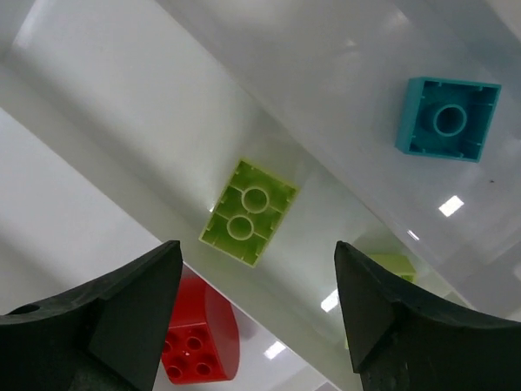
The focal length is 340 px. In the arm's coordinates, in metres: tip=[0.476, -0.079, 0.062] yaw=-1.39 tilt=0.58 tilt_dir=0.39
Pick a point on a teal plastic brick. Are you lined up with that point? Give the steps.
Teal plastic brick: pixel (447, 115)
Spot straight below the gripper: (263, 234)
Gap right in the picture ≈ 0.079 m
Gap up in the picture ≈ 0.057 m
Picture right, in the arm's axes = (cos(yaw), sin(yaw)) = (cos(-1.39), sin(-1.39)) = (0.180, -0.984)
Picture up, in the arm's axes = (-sin(yaw), cos(yaw)) = (0.984, 0.180)
Move = gap right × picture right + gap up × picture up = 0.079 × (0.180, -0.984) + 0.057 × (0.984, 0.180) = (0.070, -0.067) m
Target = tip + move = (0.476, -0.079) + (0.070, -0.067) = (0.546, -0.146) m
Length of the move = √(0.070² + (-0.067)²) = 0.097 m
Lined up (within 0.02 m)? 0.097 ≥ 0.02, so no
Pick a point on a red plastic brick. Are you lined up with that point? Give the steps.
Red plastic brick: pixel (202, 346)
Spot straight below the gripper: (263, 234)
Gap right in the picture ≈ -0.027 m
Gap up in the picture ≈ -0.052 m
Picture right, in the arm's axes = (cos(yaw), sin(yaw)) = (cos(-1.39), sin(-1.39)) = (0.180, -0.984)
Picture up, in the arm's axes = (-sin(yaw), cos(yaw)) = (0.984, 0.180)
Move = gap right × picture right + gap up × picture up = -0.027 × (0.180, -0.984) + (-0.052) × (0.984, 0.180) = (-0.056, 0.017) m
Target = tip + move = (0.476, -0.079) + (-0.056, 0.017) = (0.420, -0.062) m
Length of the move = √((-0.056)² + 0.017²) = 0.059 m
Lined up (within 0.02 m)? 0.059 ≥ 0.02, so no
